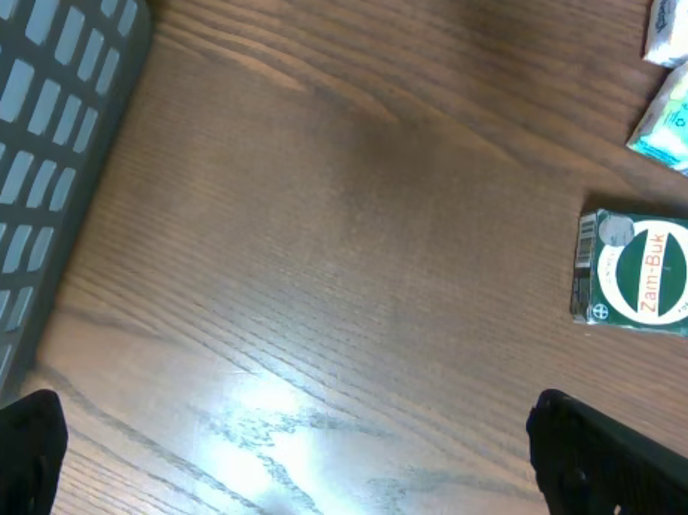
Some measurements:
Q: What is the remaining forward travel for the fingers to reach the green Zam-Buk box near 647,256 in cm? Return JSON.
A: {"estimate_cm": 15.8}
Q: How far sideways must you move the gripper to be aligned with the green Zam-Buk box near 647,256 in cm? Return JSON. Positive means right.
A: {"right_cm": 19.1}
